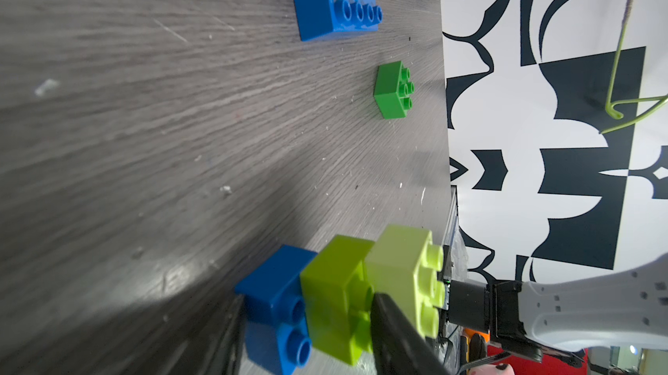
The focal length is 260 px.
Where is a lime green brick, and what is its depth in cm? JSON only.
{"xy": [337, 292], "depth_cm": 8.3}
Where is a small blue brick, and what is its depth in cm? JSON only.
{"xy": [276, 338], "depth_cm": 8.1}
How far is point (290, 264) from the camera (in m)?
0.096
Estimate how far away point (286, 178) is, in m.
0.107
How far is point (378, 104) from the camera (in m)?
0.194
